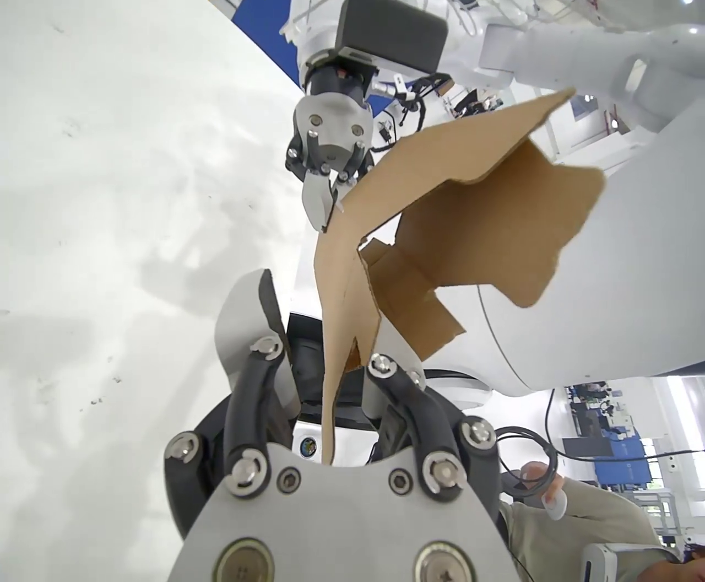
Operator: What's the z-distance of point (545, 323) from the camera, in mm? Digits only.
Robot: 293
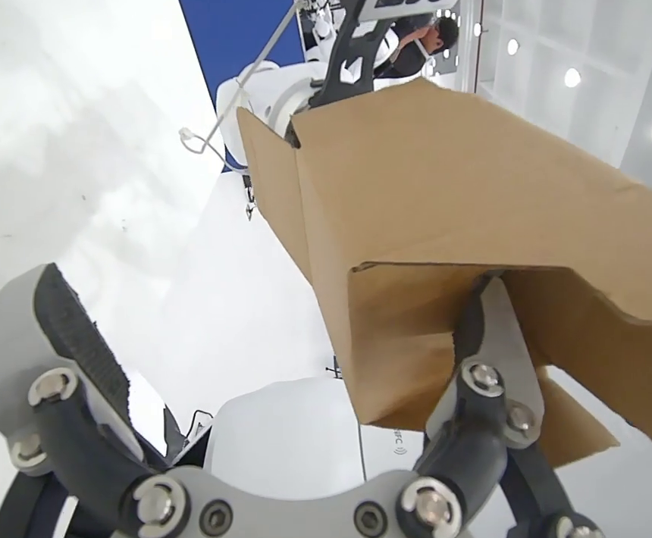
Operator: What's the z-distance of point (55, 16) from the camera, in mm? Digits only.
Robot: 263
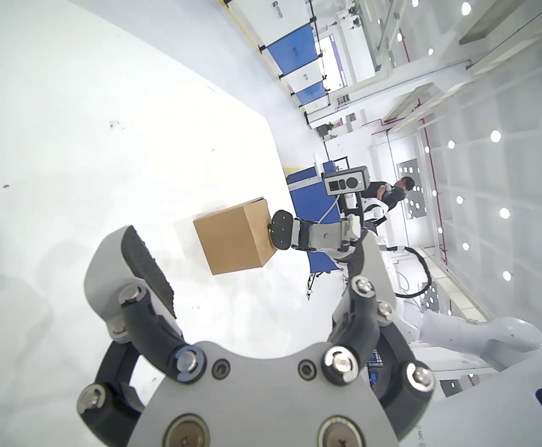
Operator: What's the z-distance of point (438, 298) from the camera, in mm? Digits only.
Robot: 5702
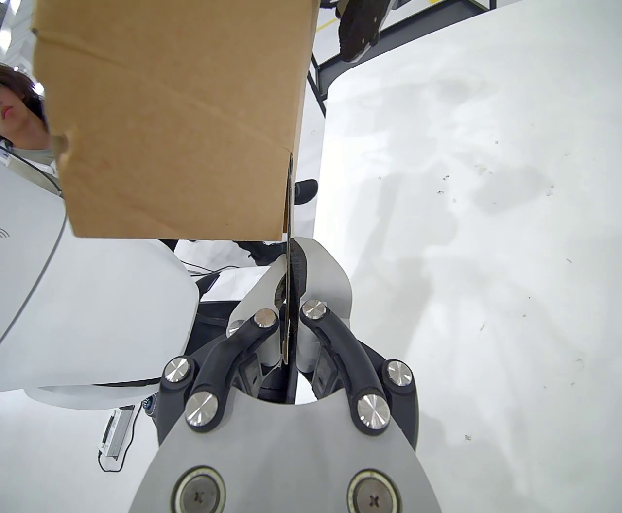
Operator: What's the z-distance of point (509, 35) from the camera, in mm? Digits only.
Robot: 291
